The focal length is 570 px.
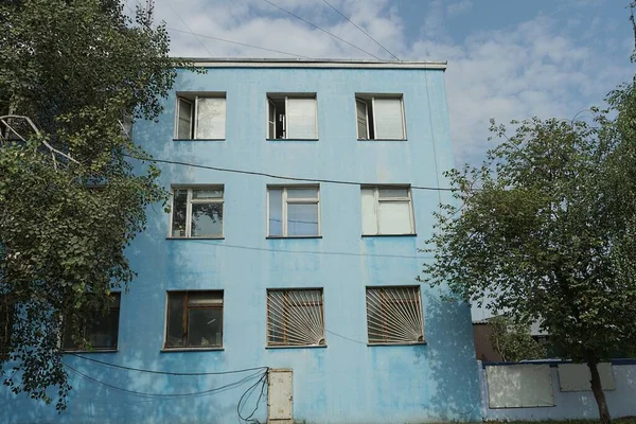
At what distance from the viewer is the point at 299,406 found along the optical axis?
44.4ft

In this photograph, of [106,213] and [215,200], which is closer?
[106,213]

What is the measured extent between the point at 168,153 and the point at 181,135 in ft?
2.58

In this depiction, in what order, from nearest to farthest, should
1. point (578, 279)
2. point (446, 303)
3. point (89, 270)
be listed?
1. point (89, 270)
2. point (578, 279)
3. point (446, 303)

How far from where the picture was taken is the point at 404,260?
14.8 m

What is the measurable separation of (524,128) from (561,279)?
3628mm

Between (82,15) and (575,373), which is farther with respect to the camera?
(575,373)

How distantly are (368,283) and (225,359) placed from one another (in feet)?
13.1

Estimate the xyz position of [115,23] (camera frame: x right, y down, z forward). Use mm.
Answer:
(-4867, -4511, 13727)

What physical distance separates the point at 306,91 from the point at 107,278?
319 inches

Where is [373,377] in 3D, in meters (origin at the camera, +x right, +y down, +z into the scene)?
(1.34, 4.00, 13.80)

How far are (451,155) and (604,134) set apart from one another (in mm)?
4779

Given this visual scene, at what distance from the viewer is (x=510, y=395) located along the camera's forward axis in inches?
547

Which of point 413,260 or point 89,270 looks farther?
point 413,260

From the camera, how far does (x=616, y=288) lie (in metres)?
11.5

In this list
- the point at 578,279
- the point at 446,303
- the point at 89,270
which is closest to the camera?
the point at 89,270

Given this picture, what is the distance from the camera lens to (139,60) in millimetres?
12656

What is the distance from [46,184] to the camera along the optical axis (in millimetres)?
9773

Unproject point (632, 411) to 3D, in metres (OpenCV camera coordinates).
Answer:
(7.66, 4.87, 13.95)

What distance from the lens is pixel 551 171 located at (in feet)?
42.8

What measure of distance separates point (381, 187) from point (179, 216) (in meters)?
5.47

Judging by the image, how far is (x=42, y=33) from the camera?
11.1m

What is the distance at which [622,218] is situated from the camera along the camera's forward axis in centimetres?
1145
